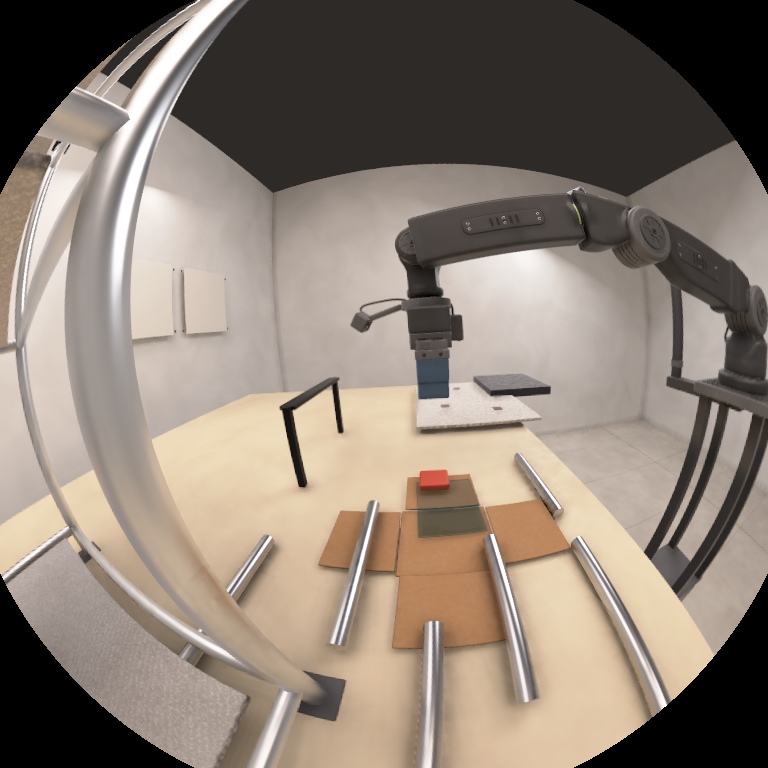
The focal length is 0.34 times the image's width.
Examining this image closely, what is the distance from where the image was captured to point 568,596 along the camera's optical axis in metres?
0.147

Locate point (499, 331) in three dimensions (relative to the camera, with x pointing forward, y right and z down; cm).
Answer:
(194.7, 94.8, -43.1)

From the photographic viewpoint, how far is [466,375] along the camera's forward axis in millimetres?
2054

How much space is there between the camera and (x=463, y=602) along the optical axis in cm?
17.7

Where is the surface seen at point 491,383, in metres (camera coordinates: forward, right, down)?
(0.923, 0.408, -0.002)

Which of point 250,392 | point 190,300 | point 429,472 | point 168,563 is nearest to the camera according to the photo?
point 168,563

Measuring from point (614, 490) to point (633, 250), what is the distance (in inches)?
66.63

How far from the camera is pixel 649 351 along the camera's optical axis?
1708 millimetres

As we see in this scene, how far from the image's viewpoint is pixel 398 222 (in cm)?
185.5

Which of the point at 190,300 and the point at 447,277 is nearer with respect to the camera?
the point at 190,300

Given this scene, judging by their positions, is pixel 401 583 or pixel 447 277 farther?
pixel 447 277

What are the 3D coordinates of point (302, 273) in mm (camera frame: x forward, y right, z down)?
(2033, -710, -962)

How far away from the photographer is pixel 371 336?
6.825 feet

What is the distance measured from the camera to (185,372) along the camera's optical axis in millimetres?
1124

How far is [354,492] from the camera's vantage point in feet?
1.327

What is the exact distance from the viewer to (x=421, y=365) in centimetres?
30.6

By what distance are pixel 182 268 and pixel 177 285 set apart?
0.112 m

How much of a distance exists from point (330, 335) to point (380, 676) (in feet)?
7.070

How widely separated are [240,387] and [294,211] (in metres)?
1.652

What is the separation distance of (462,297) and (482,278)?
24.2 cm

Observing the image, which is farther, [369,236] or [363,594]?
[369,236]

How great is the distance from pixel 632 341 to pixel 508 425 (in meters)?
2.563

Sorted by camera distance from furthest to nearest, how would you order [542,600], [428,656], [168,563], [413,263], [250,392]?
[250,392] > [413,263] > [542,600] > [428,656] > [168,563]
